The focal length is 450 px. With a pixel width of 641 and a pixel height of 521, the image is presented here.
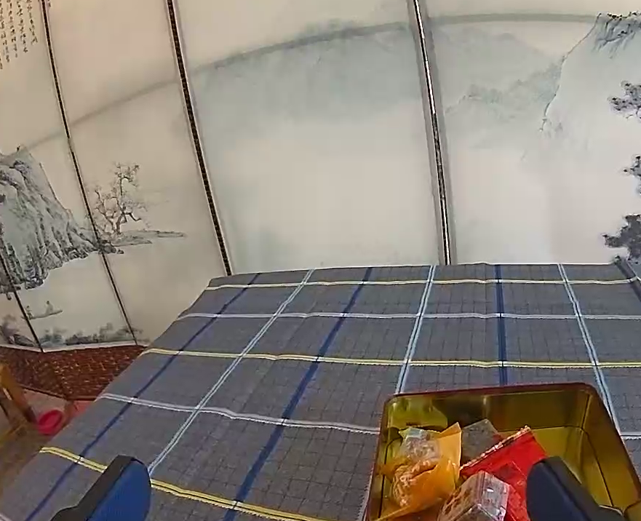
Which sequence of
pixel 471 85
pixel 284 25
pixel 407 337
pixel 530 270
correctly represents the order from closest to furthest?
pixel 407 337
pixel 530 270
pixel 471 85
pixel 284 25

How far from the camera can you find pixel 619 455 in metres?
0.229

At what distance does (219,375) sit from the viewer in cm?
49.6

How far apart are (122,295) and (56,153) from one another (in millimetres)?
473

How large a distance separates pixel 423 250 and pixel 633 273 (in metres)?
0.401

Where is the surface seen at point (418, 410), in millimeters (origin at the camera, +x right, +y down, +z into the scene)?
(76, 115, 328)

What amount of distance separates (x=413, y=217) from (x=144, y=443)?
614 mm

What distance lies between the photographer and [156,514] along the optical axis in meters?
0.305

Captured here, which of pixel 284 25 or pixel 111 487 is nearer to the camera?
pixel 111 487

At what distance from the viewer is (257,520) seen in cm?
28.9

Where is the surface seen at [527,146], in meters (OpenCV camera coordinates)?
(0.356, -0.210, 0.710)

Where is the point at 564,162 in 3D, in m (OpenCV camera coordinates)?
(0.421, -0.187, 0.695)

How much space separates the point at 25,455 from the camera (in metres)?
1.333

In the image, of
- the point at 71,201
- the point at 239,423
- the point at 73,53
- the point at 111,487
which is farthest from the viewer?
the point at 71,201

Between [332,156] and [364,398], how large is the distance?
0.534 metres

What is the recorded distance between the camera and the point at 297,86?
2.630 ft

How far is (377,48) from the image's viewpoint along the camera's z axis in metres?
0.734

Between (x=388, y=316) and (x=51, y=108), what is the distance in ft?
3.645

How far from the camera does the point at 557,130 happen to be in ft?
2.227

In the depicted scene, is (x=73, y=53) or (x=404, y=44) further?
(x=73, y=53)

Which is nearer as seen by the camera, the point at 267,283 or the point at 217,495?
the point at 217,495

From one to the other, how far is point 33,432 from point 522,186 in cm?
188.9

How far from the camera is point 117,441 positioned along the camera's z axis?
40.7 cm
